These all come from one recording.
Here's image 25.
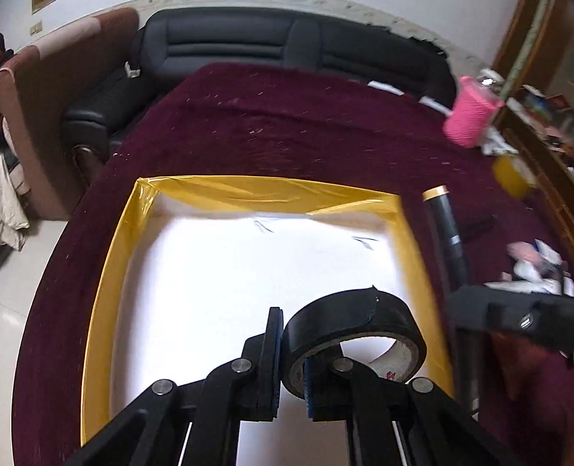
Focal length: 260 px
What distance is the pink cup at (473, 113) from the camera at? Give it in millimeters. The camera is 365 millimetres from the pink cup at (473, 113).
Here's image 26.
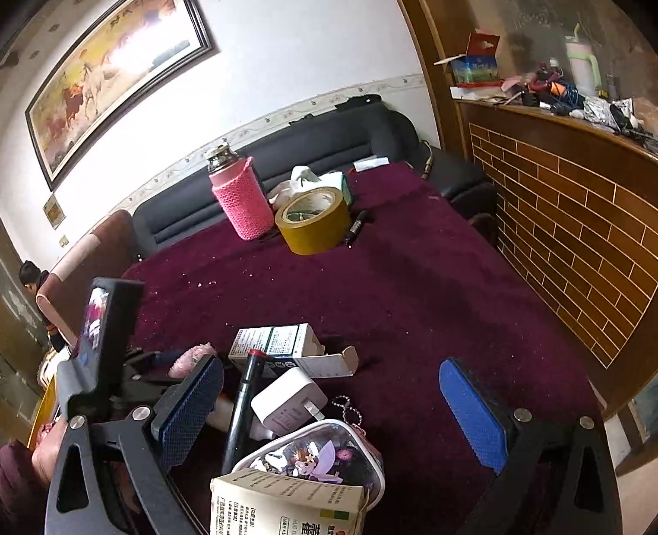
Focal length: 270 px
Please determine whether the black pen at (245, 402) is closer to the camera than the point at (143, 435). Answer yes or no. no
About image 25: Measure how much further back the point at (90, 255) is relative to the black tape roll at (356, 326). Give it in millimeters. It's 96 millimetres farther away.
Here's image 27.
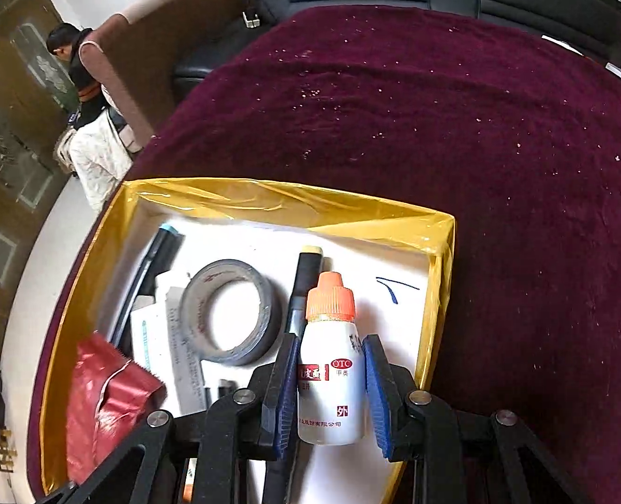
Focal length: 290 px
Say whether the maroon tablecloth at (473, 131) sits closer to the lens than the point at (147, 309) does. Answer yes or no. no
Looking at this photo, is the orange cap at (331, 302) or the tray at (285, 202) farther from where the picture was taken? That would be the tray.
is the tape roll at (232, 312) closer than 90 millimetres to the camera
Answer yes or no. no
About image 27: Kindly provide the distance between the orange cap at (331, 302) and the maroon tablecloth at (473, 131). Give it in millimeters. Close to 180 millimetres.
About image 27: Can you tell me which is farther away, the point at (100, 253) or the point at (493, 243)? The point at (100, 253) is further away.
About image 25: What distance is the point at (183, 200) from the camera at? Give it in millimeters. Looks like 196 millimetres.
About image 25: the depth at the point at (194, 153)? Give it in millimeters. About 268 millimetres.
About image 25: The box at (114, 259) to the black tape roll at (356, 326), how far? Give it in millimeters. Approximately 156 millimetres.
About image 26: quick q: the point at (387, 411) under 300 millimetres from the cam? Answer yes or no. yes
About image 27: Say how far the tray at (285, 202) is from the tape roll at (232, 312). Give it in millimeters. 69 millimetres
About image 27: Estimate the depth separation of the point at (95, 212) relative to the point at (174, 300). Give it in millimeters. The gap is 1199 millimetres.
